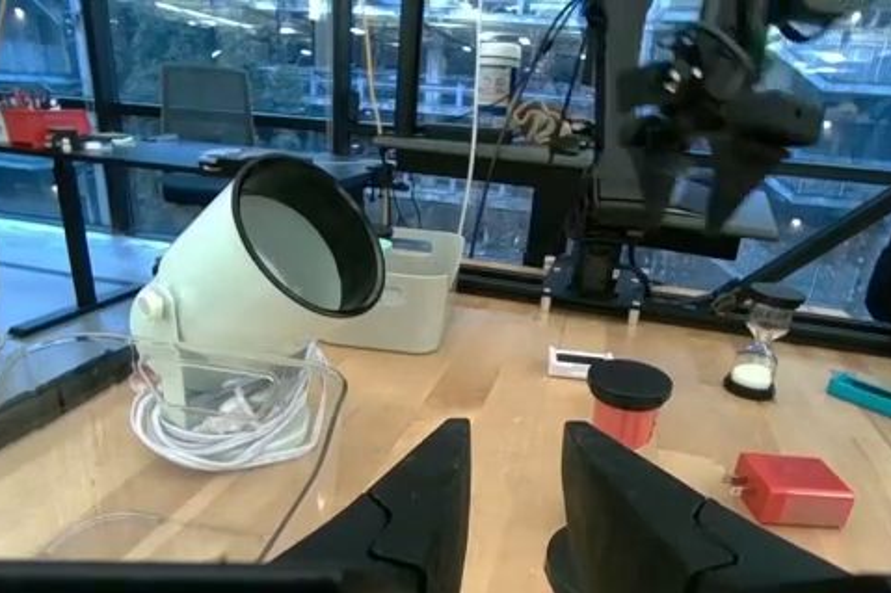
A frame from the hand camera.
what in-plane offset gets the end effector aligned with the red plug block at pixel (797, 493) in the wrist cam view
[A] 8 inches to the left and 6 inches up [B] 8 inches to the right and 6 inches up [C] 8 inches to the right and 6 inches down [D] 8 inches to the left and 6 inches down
C
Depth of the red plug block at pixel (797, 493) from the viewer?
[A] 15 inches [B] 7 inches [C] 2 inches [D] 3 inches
A
